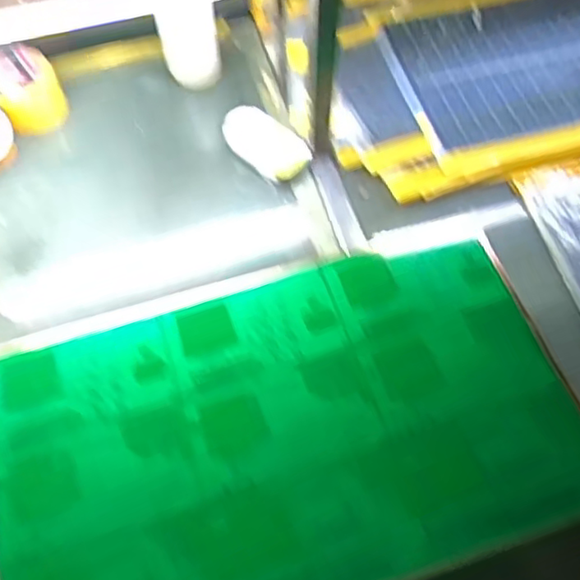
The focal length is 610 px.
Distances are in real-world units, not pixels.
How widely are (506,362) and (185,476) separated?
0.36 meters

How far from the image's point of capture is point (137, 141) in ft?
2.78

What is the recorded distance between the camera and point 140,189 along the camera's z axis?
2.642 ft

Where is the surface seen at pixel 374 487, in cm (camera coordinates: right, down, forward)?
(8.5, 19.9, 61.8)

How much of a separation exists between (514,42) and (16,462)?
2.811 ft

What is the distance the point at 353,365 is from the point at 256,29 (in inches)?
21.28

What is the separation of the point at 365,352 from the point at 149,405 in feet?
0.81

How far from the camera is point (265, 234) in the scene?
0.76 metres

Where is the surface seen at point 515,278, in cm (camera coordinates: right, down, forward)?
(28.0, -1.5, 76.1)

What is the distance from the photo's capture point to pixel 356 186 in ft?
2.64

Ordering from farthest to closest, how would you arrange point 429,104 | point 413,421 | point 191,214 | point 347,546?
1. point 429,104
2. point 191,214
3. point 413,421
4. point 347,546

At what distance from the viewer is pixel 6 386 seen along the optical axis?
67.1 cm

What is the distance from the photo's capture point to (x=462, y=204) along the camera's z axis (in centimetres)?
80.1

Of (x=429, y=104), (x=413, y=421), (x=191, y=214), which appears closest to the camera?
(x=413, y=421)

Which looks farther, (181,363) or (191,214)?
(191,214)

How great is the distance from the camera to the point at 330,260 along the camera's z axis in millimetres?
762

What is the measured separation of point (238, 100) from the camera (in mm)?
865

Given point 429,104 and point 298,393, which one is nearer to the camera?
point 298,393

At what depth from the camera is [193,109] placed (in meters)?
0.87

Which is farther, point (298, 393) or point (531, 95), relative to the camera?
point (531, 95)

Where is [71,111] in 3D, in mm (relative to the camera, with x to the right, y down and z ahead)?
(-313, -256, 878)

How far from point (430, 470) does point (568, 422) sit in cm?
15.3

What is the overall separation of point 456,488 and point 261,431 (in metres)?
0.21
